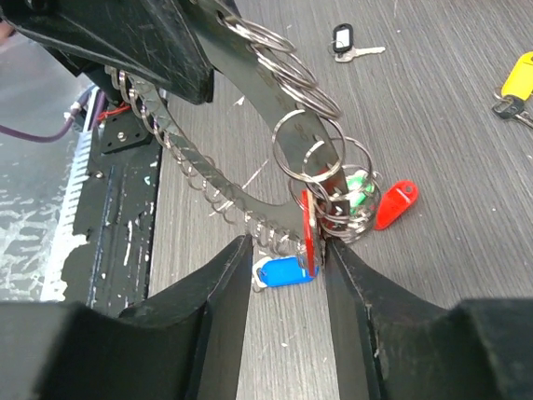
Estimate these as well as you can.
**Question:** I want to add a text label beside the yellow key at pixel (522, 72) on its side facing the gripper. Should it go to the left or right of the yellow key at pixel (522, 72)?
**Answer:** Left

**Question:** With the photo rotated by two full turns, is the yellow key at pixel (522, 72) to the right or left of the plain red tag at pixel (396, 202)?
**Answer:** Right

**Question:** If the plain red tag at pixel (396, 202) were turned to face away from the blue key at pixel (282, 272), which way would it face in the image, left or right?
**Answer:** Right

